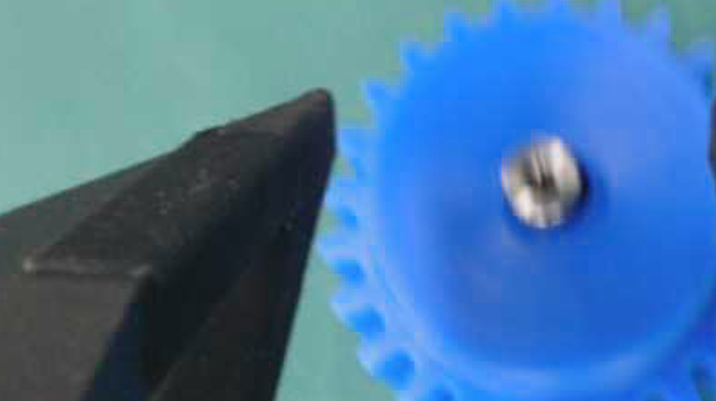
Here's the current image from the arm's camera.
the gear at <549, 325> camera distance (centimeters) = 18
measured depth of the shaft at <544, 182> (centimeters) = 18
